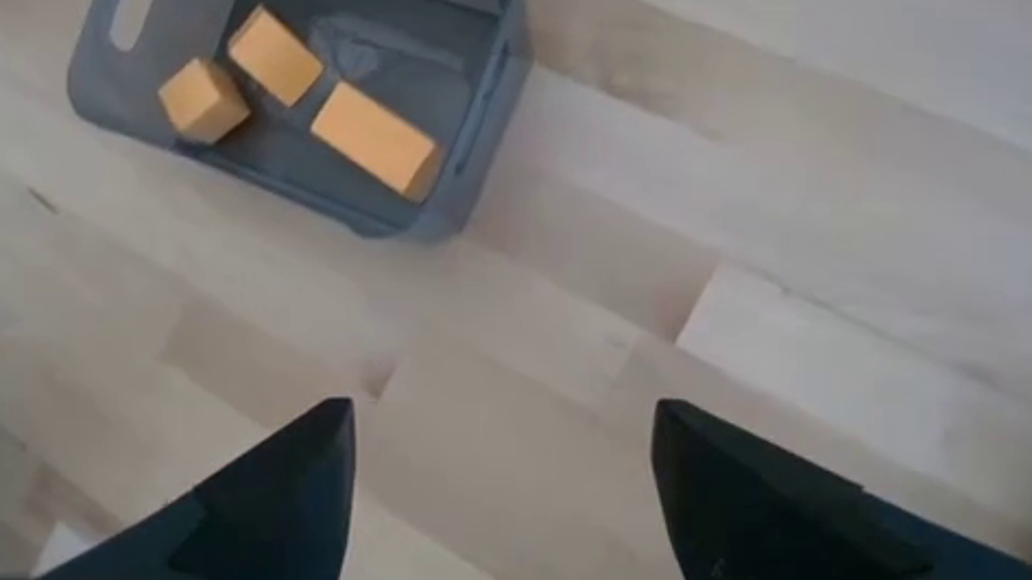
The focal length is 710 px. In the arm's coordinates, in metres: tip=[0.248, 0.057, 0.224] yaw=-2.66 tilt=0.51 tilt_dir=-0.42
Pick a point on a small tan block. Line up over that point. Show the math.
Small tan block: at (276, 57)
Going straight down, the gripper lands at: (631, 362)
Gap right in the picture ≈ -0.181 m
Gap up in the picture ≈ 0.159 m
Picture right, in the arm's axes = (cos(yaw), sin(yaw)) = (cos(-2.66), sin(-2.66)) = (-0.886, -0.463)
Picture up, in the arm's axes = (-sin(yaw), cos(yaw)) = (0.463, -0.886)
Move = gap right * picture right + gap up * picture up = -0.181 * (-0.886, -0.463) + 0.159 * (0.463, -0.886) = (0.234, -0.057) m
Goal = tip + move = (0.248, 0.057) + (0.234, -0.057) = (0.482, 0.000) m
Distance to move = sqrt(0.234^2 + (-0.057)^2) = 0.241 m
Lined up already (within 0.02 m)? 0.241 >= 0.02, so no
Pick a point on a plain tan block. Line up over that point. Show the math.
Plain tan block: at (201, 99)
Going straight down, the gripper lands at: (631, 362)
Gap right in the picture ≈ -0.215 m
Gap up in the picture ≈ 0.134 m
Picture right, in the arm's axes = (cos(yaw), sin(yaw)) = (cos(-2.66), sin(-2.66)) = (-0.886, -0.463)
Picture up, in the arm's axes = (-sin(yaw), cos(yaw)) = (0.463, -0.886)
Move = gap right * picture right + gap up * picture up = -0.215 * (-0.886, -0.463) + 0.134 * (0.463, -0.886) = (0.253, -0.019) m
Goal = tip + move = (0.248, 0.057) + (0.253, -0.019) = (0.501, 0.038) m
Distance to move = sqrt(0.253^2 + (-0.019)^2) = 0.254 m
Lined up already (within 0.02 m)? 0.254 >= 0.02, so no
